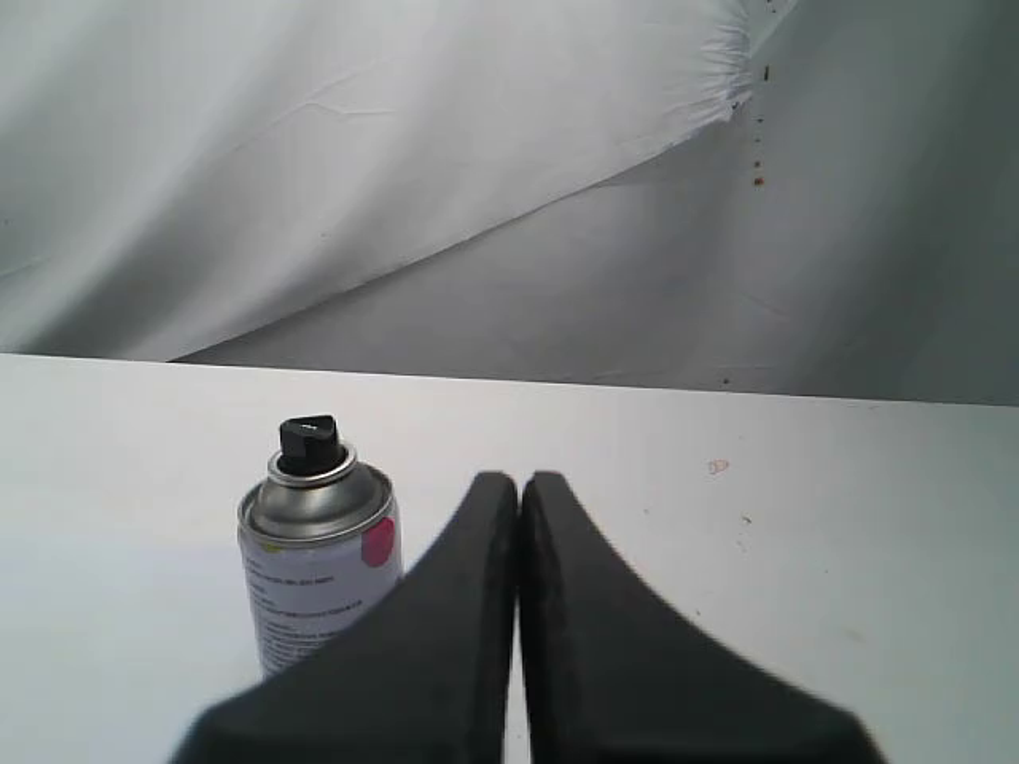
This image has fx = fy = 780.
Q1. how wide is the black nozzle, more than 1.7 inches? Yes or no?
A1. no

